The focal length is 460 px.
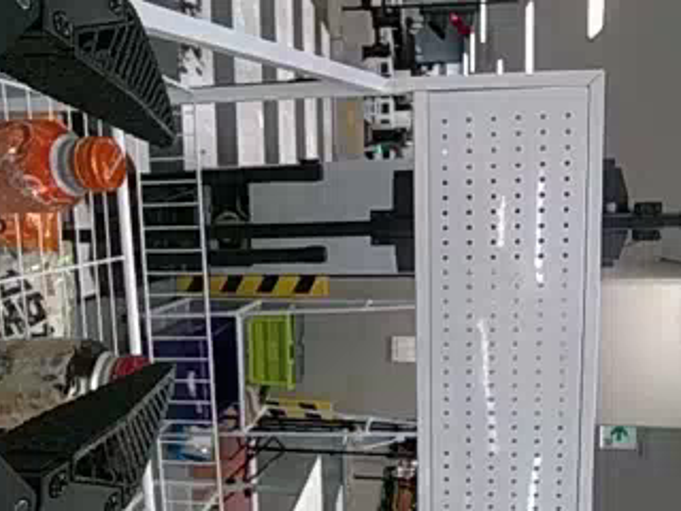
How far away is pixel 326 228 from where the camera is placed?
4.759 feet

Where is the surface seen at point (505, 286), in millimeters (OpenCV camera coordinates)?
(176, 33, 484)

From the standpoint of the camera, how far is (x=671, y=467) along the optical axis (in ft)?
8.193

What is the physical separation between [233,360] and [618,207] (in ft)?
5.170

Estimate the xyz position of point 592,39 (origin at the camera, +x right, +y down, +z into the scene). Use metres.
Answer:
(2.065, -1.769, 3.663)

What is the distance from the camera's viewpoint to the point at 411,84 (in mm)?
465

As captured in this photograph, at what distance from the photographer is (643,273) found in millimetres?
2088

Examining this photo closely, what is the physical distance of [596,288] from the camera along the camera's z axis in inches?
18.51

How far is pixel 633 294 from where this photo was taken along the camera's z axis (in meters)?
1.981

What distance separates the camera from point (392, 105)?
7102 mm

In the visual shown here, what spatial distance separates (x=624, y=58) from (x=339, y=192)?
8.014 ft

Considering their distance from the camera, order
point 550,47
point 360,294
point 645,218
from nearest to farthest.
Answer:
1. point 645,218
2. point 360,294
3. point 550,47

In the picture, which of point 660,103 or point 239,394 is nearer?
point 239,394

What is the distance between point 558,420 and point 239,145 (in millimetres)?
2361

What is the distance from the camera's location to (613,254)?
4.529 feet

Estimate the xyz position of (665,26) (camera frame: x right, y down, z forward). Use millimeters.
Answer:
(1970, -1389, 2697)

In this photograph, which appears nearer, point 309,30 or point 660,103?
point 660,103

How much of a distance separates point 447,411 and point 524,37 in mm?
6480

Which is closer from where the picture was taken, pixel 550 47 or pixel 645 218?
pixel 645 218

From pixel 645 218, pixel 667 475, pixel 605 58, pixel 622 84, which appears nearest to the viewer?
pixel 645 218

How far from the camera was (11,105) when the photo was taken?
1.783 ft

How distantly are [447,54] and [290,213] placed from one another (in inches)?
226.34

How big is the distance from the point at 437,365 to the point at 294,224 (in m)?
1.017
